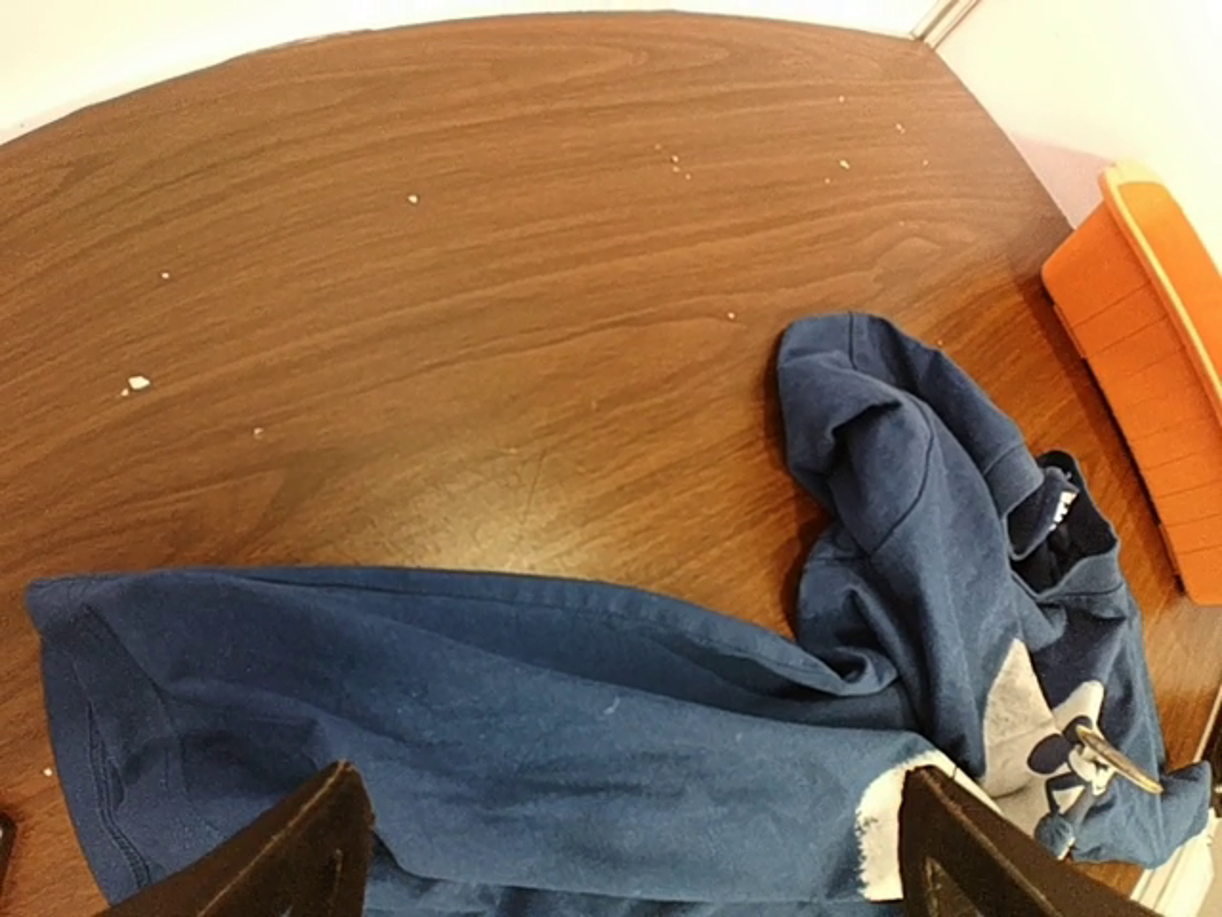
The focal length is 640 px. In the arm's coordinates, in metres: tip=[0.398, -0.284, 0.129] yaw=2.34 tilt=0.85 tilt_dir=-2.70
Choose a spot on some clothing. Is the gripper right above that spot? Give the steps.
Clothing: pixel (569, 746)
Where the gripper would land: (519, 764)
Offset right in the picture: about 0.015 m
Offset up in the picture: about 0.006 m
Picture right, in the arm's axes = (cos(yaw), sin(yaw)) = (cos(2.34), sin(2.34)) = (-0.696, 0.718)
Picture up, in the arm's axes = (-sin(yaw), cos(yaw)) = (-0.718, -0.696)
Move = offset right * picture right + offset up * picture up = 0.015 * (-0.696, 0.718) + 0.006 * (-0.718, -0.696) = (-0.015, 0.007) m
New position = tip + move = (0.398, -0.284) + (-0.015, 0.007) = (0.383, -0.277) m
Distance to move = sqrt((-0.015)^2 + 0.007^2) = 0.017 m
Lined up (within 0.02 m)? 0.017 < 0.02, so yes
